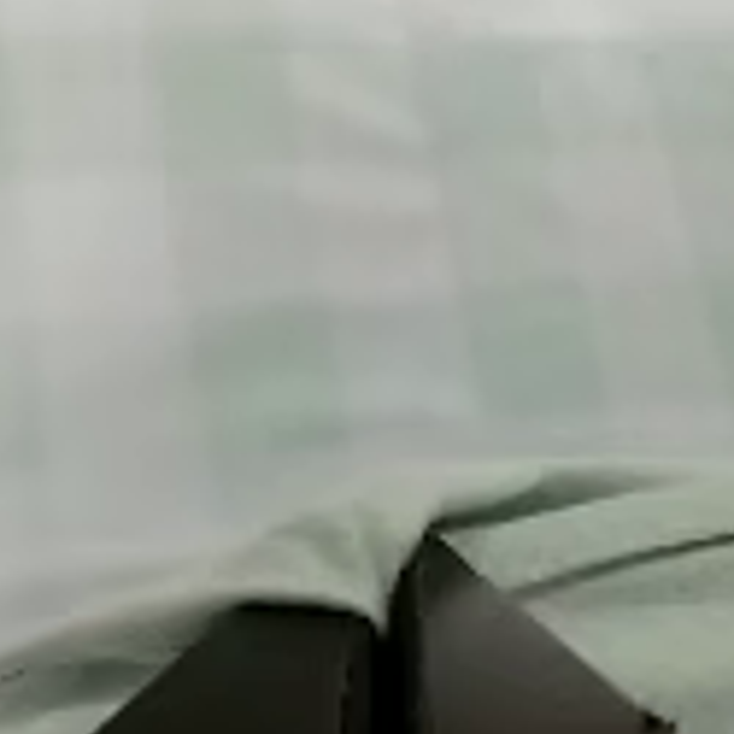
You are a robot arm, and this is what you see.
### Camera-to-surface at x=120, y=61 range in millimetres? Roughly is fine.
389 millimeters

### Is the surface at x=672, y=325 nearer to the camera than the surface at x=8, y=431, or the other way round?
the surface at x=8, y=431

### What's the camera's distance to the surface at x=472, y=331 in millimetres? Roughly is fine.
391 millimeters

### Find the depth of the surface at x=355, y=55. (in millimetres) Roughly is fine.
409 millimeters

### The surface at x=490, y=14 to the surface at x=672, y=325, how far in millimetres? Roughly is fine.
109 millimeters

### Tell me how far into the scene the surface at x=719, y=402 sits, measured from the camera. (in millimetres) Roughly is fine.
405 millimeters

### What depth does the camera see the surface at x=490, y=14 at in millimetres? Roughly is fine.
426 millimeters

